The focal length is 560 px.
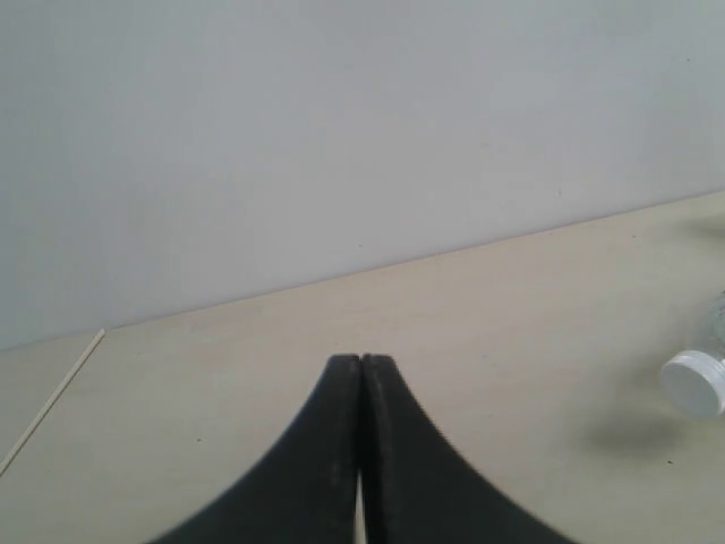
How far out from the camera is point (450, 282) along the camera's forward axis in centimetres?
61.3

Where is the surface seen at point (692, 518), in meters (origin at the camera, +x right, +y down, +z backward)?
(0.181, 0.148, -0.306)

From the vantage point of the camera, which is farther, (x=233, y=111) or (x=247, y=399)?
(x=233, y=111)

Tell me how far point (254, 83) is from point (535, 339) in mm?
376

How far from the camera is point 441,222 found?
2.211 ft

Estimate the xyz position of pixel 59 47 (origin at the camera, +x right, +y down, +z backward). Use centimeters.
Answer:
(-29.7, -19.7, -55.7)

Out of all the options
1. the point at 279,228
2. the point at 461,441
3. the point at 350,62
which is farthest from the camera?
the point at 279,228

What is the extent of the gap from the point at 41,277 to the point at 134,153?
0.206m

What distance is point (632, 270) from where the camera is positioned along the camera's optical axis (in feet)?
1.791

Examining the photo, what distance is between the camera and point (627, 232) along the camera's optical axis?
618 millimetres

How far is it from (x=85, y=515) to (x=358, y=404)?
0.426 metres

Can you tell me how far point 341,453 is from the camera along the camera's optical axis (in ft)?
0.257

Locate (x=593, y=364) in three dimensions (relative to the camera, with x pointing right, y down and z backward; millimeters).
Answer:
(182, 92, -439)

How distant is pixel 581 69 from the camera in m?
0.598

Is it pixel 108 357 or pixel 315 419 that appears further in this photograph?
pixel 108 357

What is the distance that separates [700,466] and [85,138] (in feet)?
2.015

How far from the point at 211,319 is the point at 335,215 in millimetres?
197

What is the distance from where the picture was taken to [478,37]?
1.893 ft

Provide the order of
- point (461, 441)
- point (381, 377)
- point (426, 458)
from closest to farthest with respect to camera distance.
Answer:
point (426, 458) → point (381, 377) → point (461, 441)

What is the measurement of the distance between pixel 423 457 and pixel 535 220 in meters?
0.638

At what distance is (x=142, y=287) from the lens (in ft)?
2.274

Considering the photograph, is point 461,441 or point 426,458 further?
point 461,441

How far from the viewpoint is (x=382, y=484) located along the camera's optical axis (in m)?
0.073
